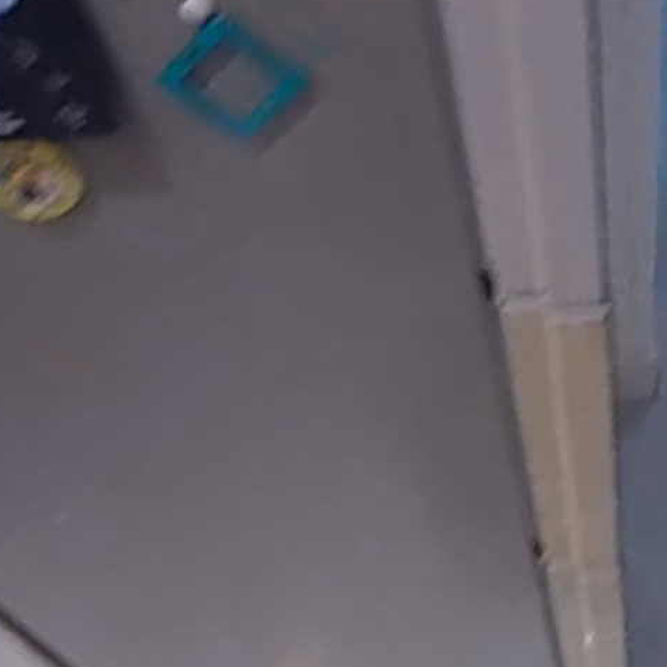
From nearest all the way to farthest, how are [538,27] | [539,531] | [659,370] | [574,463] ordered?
1. [538,27]
2. [574,463]
3. [539,531]
4. [659,370]

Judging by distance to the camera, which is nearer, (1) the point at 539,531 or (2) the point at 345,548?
(1) the point at 539,531

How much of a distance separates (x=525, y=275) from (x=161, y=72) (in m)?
0.239

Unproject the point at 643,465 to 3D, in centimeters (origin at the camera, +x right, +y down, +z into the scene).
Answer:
(50.2, 21.4, 153.8)

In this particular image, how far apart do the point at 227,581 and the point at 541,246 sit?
3.315 ft

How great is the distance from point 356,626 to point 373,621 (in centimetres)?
2.7

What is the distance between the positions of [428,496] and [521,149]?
1.000 meters

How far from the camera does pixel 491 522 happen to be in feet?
4.812

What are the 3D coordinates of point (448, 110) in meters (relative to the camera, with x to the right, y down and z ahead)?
(0.062, -0.120, 0.522)

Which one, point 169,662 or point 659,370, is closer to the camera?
point 169,662

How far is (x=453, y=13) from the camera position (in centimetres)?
47.0

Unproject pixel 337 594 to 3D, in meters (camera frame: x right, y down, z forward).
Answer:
(0.008, 0.396, 1.497)

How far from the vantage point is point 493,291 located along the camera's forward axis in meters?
0.610

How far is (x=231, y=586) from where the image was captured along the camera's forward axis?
144.7 cm

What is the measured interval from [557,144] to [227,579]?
1079 mm

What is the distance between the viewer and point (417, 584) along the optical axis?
4.939 ft

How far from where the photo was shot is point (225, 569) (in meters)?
1.430

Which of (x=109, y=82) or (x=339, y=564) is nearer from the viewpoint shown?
(x=109, y=82)

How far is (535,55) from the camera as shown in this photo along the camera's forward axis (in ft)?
1.542

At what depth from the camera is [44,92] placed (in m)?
0.498

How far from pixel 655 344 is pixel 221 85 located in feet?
4.307

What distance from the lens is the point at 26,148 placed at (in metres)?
0.531

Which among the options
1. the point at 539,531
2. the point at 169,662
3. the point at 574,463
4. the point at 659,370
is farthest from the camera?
the point at 659,370
